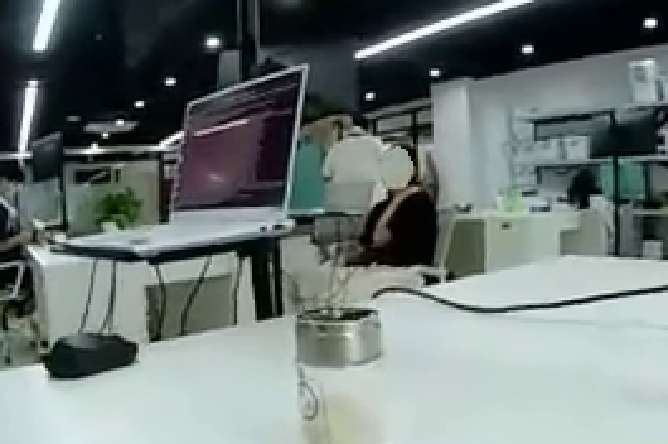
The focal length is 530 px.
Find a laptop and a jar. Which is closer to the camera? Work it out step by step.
Laptop: pixel (238, 147), depth ≈ 85.2 cm
Jar: pixel (339, 336), depth ≈ 26.1 cm
Comparison: 26.1 < 85.2
Closer: jar
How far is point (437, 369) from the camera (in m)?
0.46
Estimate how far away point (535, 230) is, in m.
3.50
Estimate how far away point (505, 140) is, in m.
5.54
